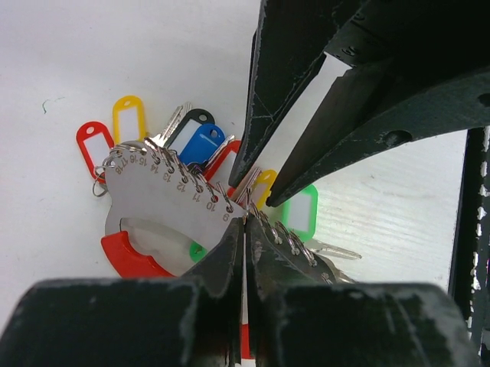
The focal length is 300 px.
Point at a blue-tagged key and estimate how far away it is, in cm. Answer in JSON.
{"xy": [208, 137], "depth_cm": 20.3}
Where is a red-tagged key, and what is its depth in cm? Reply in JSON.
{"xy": [94, 139], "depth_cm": 20.8}
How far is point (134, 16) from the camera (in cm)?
23.4
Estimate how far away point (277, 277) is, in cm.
7.6
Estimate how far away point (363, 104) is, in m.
0.095
